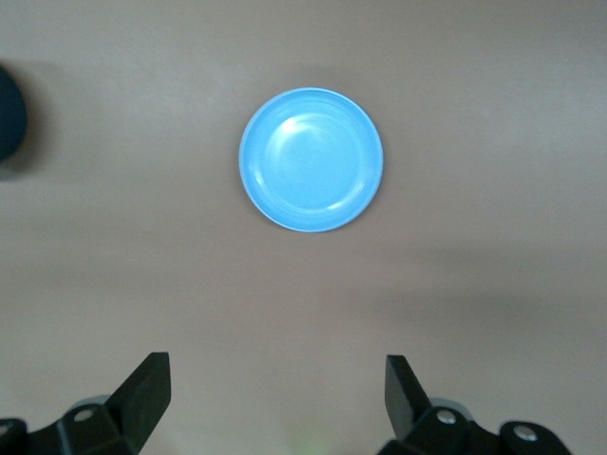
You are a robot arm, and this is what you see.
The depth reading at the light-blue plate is 20.8 inches.
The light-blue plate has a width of 8.0 inches.
